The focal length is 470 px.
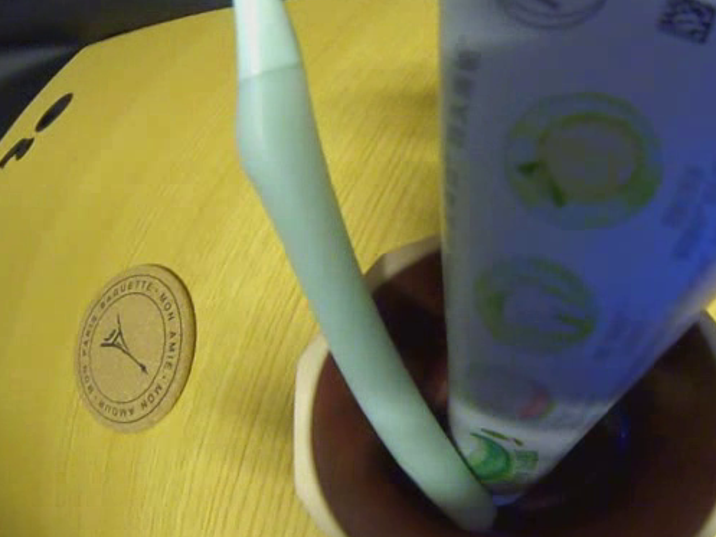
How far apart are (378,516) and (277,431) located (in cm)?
10.8

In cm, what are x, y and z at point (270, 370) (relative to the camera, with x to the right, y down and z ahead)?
(-3.9, 4.7, 19.2)

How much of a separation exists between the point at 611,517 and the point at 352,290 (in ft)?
0.256

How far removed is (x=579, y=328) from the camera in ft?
0.176

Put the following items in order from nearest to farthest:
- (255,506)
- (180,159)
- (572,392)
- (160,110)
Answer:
(572,392), (255,506), (180,159), (160,110)

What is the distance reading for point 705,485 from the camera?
52 mm

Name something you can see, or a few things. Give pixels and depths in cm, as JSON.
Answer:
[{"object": "coaster", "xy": [134, 347], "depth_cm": 22.0}]

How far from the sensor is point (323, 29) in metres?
0.295

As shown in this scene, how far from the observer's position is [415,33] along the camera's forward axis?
10.48 inches

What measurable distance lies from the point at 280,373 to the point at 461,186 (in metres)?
0.157

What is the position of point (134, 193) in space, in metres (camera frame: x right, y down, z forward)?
(-0.147, -0.056, 0.270)

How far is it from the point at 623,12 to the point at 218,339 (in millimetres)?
206

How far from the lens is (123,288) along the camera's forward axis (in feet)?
0.781

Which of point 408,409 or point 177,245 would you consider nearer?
point 408,409

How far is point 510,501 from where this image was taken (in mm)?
102

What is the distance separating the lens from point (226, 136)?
265 millimetres

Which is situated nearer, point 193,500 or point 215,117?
point 193,500

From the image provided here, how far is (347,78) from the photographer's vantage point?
25.9cm
